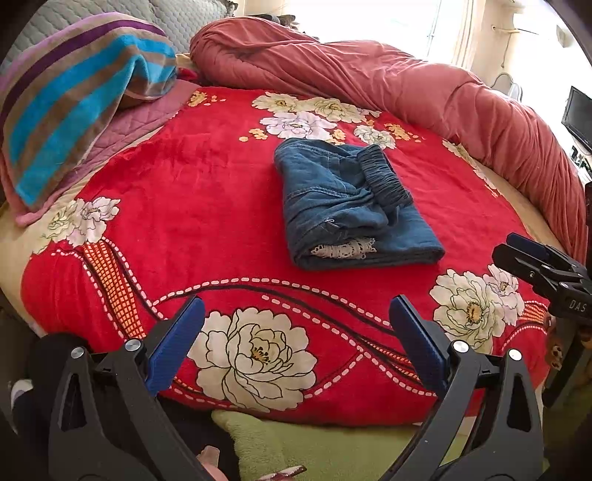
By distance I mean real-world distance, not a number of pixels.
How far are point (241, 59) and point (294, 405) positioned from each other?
0.880 metres

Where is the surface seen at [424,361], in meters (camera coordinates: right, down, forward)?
(0.051, 0.050, 0.070)

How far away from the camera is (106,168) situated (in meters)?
0.262

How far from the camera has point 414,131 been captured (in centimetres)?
54.7

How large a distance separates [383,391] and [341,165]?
0.249 m

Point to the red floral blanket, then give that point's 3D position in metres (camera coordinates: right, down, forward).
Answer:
[185, 207], at (-0.130, -0.035, 0.247)

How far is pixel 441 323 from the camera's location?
0.593 feet

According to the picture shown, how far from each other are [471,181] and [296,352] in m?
0.541

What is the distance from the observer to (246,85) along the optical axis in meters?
0.605

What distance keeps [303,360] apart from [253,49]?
2.804 feet

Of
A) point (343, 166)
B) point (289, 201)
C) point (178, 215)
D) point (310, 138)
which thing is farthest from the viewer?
point (310, 138)

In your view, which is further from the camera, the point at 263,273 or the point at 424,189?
the point at 424,189

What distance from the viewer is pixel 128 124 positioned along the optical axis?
14.77 inches

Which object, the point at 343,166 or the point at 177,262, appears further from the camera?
the point at 343,166

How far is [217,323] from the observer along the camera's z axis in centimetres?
16.4

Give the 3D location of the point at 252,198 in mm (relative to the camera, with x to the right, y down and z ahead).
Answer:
(-52, -46, 271)

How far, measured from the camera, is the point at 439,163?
1.455 ft

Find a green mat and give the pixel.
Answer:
(315,444)

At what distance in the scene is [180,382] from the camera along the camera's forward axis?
0.134 m
